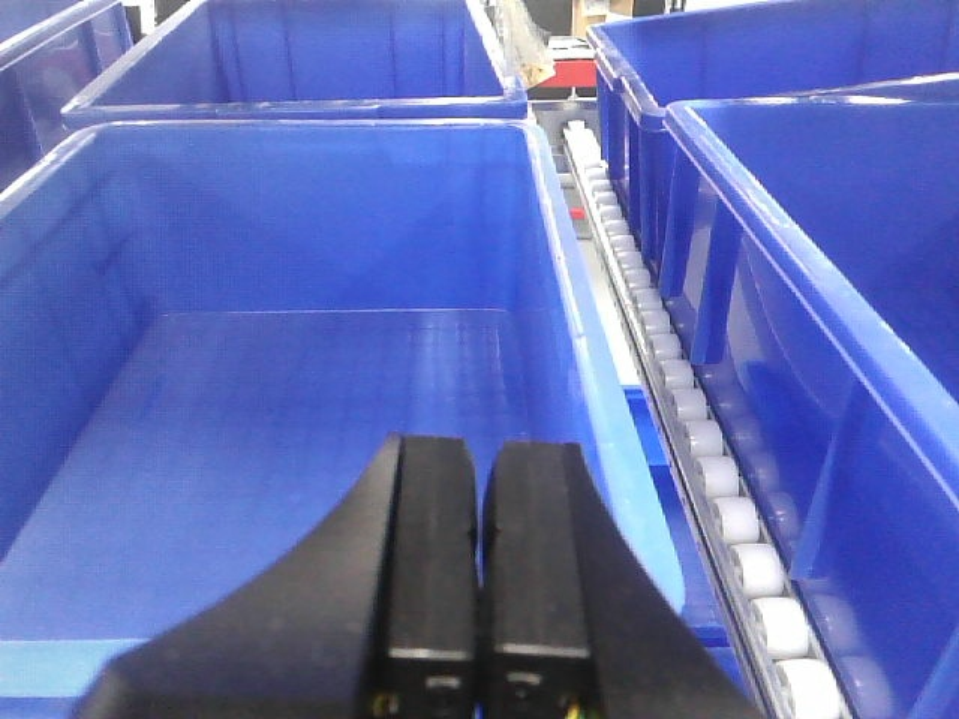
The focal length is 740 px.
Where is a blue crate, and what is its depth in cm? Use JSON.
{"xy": [231, 59], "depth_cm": 99.6}
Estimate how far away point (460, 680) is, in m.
0.078
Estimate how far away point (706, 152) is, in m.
0.483
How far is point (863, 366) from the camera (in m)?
0.299
